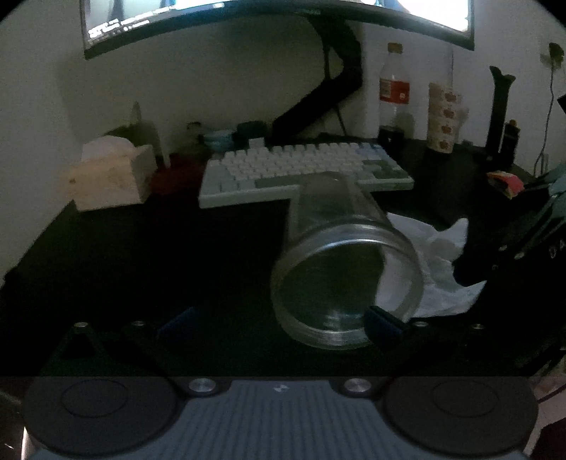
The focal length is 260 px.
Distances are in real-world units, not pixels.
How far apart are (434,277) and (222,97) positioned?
0.567 metres

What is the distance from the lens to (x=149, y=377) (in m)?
0.060

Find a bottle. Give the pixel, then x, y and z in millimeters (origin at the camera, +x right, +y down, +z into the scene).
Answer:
(393, 95), at (226, -292, 424)

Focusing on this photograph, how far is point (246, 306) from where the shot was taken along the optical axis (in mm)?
217

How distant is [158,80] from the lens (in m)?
0.487

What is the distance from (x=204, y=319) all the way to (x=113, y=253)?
0.561ft

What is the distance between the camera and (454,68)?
1.628ft

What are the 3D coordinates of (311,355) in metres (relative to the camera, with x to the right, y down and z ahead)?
(0.024, 0.081, 0.177)

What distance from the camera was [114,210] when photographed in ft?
1.215

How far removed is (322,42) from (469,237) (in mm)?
515

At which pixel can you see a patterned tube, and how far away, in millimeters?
(442, 117), 458 millimeters

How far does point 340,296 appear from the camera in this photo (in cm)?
20.0

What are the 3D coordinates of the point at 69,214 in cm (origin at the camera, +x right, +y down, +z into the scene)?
(-39.2, -5.5, 37.8)

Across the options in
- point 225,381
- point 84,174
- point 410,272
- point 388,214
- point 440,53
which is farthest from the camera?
point 440,53

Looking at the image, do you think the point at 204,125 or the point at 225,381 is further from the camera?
the point at 204,125

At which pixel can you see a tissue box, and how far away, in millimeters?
[109, 176], 345 millimeters

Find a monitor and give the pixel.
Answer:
(282, 5)

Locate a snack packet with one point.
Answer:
(504,180)

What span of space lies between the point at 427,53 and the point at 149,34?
0.657 m

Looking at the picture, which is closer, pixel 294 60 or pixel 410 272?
pixel 410 272

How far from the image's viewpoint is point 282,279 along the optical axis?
0.146 meters

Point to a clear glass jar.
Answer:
(345,268)

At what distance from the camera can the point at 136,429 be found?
0.040 m
